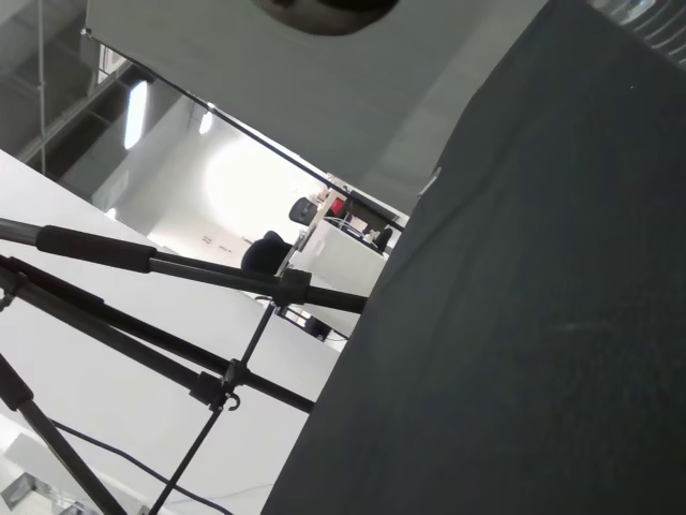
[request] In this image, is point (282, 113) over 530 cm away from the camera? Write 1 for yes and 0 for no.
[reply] 0
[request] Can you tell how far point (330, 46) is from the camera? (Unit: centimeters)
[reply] 195.5 cm.
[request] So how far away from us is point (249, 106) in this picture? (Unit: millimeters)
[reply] 2338 mm.
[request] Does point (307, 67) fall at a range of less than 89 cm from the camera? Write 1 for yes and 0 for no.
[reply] 0
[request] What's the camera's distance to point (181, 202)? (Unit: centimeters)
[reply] 731.5 cm.
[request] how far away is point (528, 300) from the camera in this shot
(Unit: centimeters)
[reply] 27.8 cm.
